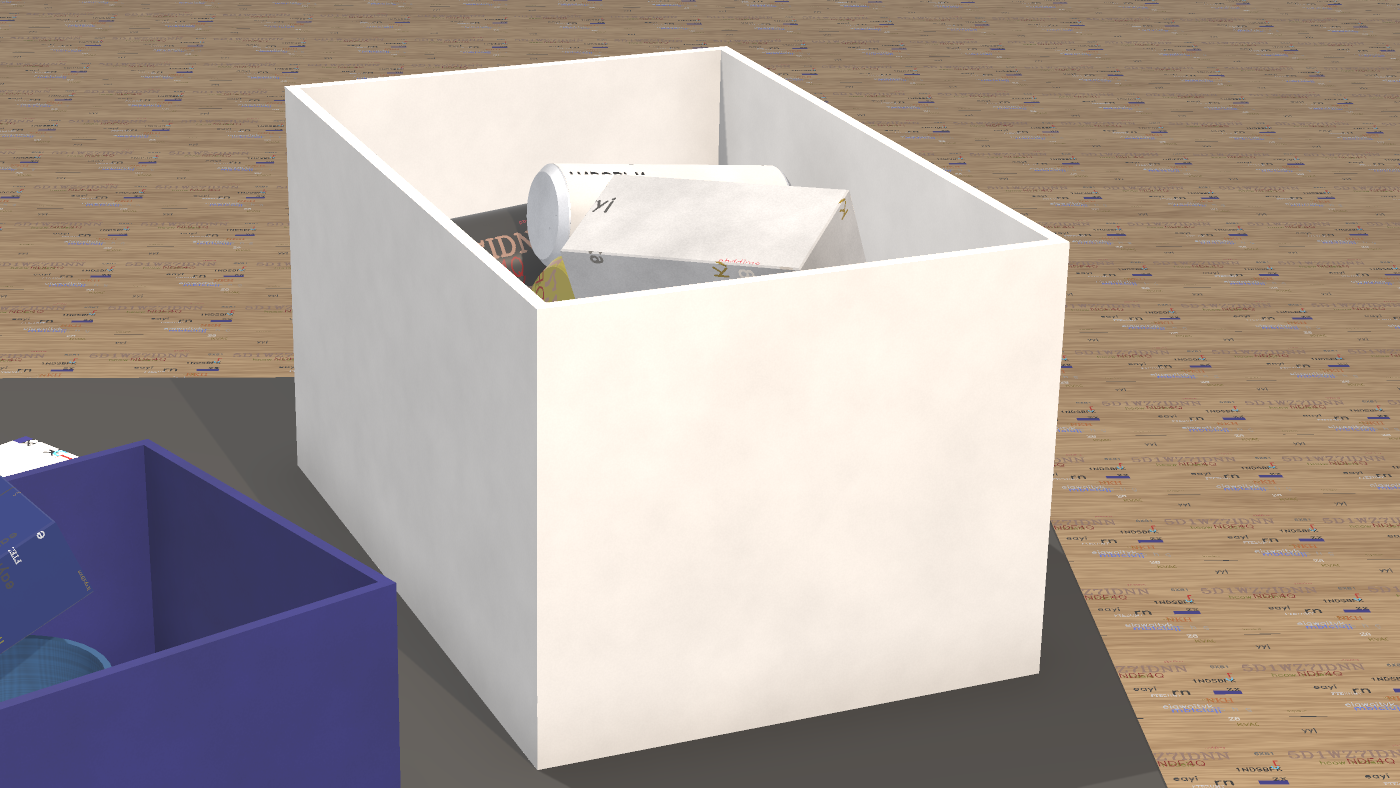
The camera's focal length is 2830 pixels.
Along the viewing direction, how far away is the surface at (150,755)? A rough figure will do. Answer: Close to 1.1 metres.
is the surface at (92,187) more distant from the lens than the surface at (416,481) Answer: Yes.
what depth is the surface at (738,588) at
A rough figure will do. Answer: Somewhere near 1.3 metres.
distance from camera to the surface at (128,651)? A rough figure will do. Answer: Maybe 1.3 metres.
